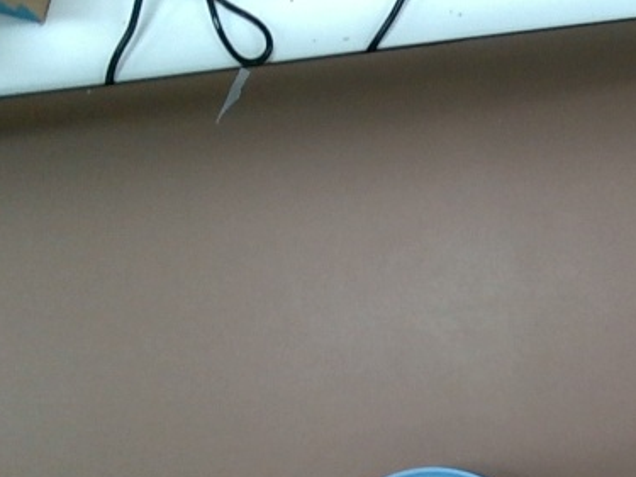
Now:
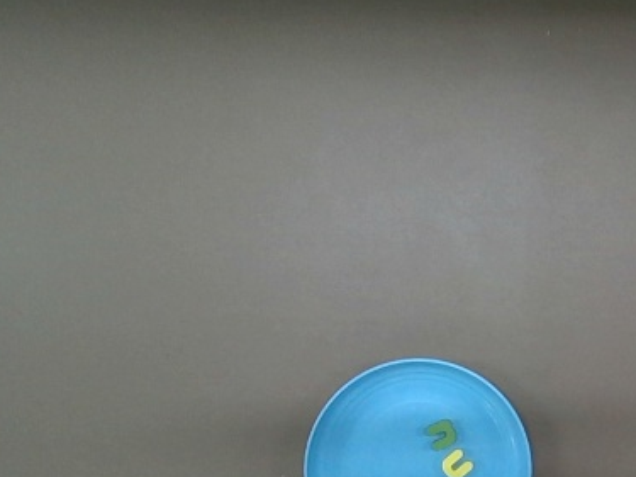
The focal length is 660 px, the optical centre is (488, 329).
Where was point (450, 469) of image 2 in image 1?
out of view
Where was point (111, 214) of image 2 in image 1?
[84, 368]
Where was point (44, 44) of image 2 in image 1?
[5, 211]
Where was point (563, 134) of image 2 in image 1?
[530, 217]
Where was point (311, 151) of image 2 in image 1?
[279, 274]
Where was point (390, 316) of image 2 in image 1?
[381, 428]
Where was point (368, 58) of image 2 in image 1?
[324, 173]
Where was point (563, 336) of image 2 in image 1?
[564, 422]
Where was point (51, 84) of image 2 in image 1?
[15, 248]
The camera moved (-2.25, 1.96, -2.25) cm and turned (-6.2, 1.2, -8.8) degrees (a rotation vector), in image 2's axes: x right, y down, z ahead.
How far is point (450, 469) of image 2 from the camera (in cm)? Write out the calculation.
Match in image 1: out of view, so can't triangulate
Depth by eye: about 59.1 cm
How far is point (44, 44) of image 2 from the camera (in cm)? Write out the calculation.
Match in image 1: (5, 211)
Lens distortion: small
With the camera's turn undone = (5, 211) rotated by (6.2, -1.2, 8.8) degrees = (-2, 55)
Parallax in x = -2 - 44 = -46 px
Pixels from centre = -2 - 488 = -490 px
Depth = (focal length * move right - pixels from centre * move ahead) / parallax = (660 * (-2.25) - (-490) * (-2.25)) / (-46) = (-1485 - 1102.5) / (-46) = -2587.5 / (-46) = 56.2 cm
